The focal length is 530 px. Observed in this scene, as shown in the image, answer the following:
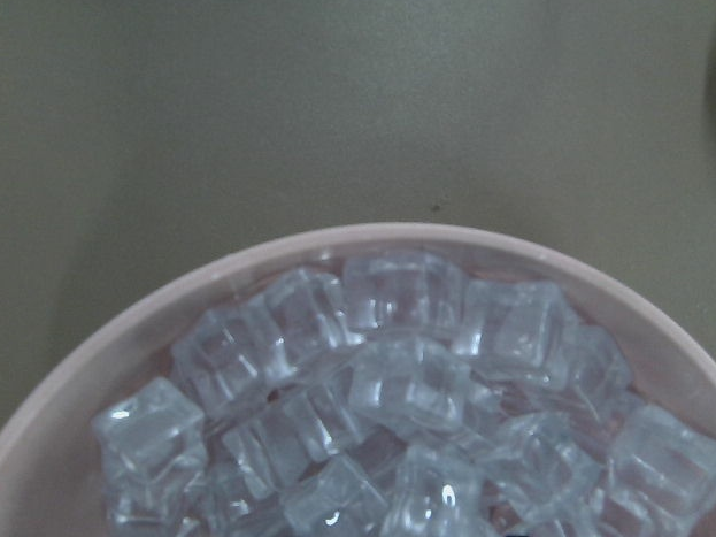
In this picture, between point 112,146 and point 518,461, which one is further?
point 112,146

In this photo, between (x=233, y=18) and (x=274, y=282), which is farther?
(x=233, y=18)

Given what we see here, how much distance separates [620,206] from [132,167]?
0.199 meters

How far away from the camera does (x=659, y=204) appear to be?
226 millimetres

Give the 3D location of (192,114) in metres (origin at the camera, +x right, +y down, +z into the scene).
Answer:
(-0.064, -0.060, 0.206)

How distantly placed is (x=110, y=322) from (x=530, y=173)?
6.95 inches

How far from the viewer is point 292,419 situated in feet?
0.499

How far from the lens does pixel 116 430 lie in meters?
0.152

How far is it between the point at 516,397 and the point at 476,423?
0.017 m

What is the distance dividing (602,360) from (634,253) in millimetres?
79

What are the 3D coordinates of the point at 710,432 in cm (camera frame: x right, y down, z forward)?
(13.4, 6.2, 20.0)

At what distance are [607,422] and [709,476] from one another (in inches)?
1.30

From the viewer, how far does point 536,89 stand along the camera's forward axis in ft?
0.725

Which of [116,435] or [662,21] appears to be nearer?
[116,435]

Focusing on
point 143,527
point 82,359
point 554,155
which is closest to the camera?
point 143,527

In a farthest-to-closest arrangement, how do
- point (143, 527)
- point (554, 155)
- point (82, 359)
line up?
point (554, 155), point (82, 359), point (143, 527)

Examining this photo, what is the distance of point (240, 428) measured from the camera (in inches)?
6.03

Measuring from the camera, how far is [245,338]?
160 millimetres

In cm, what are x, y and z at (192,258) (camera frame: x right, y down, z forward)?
(-6.4, -0.4, 20.5)

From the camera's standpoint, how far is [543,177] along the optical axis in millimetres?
221

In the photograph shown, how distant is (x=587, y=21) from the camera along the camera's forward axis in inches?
8.80

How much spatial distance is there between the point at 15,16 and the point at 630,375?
0.260 metres

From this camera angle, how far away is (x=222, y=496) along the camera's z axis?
15.0cm
